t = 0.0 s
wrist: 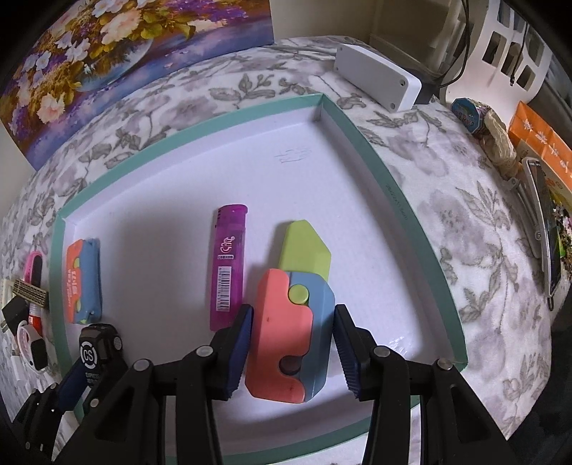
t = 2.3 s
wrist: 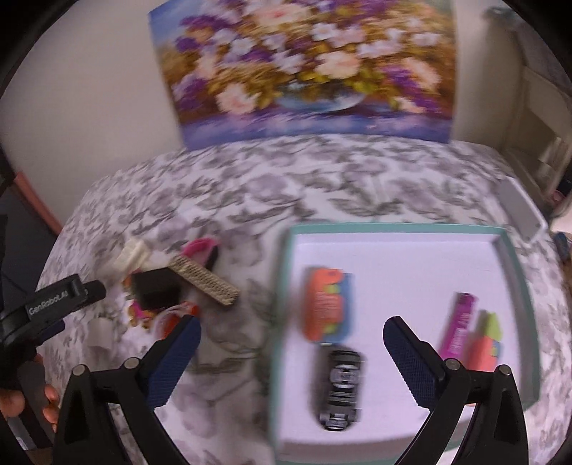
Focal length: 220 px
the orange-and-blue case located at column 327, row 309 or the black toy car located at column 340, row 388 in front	black toy car
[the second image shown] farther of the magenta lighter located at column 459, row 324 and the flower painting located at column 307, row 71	flower painting
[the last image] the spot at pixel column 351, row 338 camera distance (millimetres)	187
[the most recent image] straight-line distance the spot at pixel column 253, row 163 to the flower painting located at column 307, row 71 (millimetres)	203
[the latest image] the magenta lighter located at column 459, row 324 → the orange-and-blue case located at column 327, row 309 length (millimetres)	138
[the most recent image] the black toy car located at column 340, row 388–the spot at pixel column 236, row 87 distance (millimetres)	480
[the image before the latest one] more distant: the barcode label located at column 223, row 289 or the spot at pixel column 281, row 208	spot at pixel column 281, row 208
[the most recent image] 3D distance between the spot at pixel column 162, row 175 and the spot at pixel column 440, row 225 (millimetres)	511
